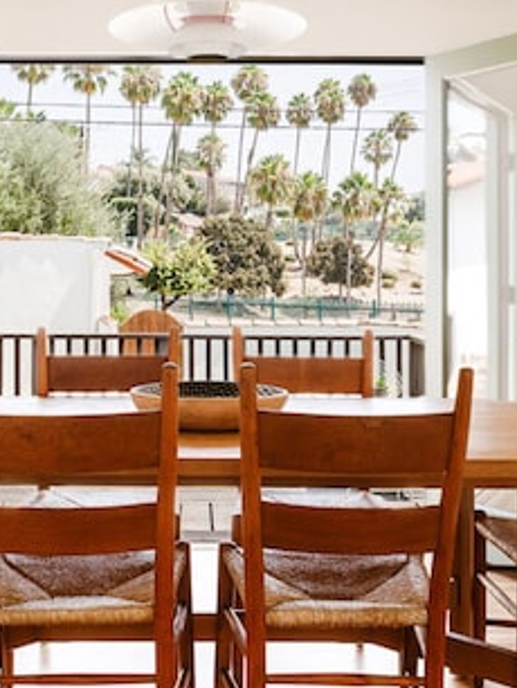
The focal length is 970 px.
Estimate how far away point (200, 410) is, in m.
2.24
